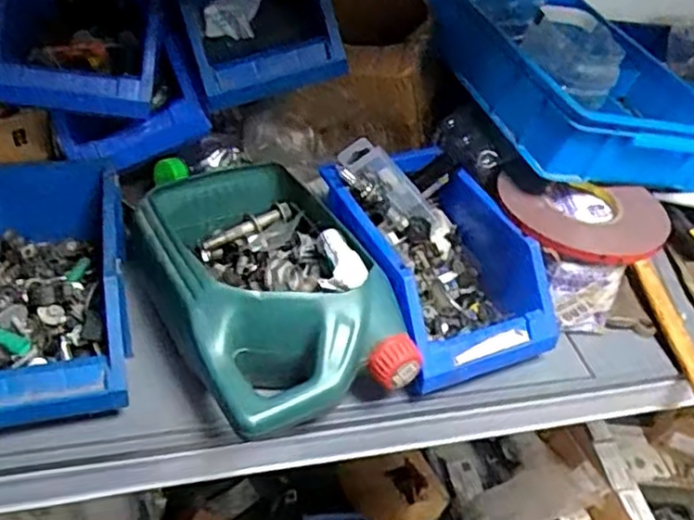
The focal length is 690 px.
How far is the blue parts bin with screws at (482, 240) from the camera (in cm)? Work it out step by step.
Endpoints: (331, 165), (433, 393)
True size: about 25.9 cm
Apparent size = sqrt((433 - 331)^2 + (393 - 165)^2) = 250 px
Distance from the camera = focal length * true size / apparent size = 690 * 25.9 / 250 = 71.5 cm
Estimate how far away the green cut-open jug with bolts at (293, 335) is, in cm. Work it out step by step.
Endpoints: (203, 173), (309, 422)
True size: about 25.7 cm
Apparent size = sqrt((309 - 203)^2 + (422 - 173)^2) = 271 px
Distance from the camera = focal length * true size / apparent size = 690 * 25.7 / 271 = 65.4 cm
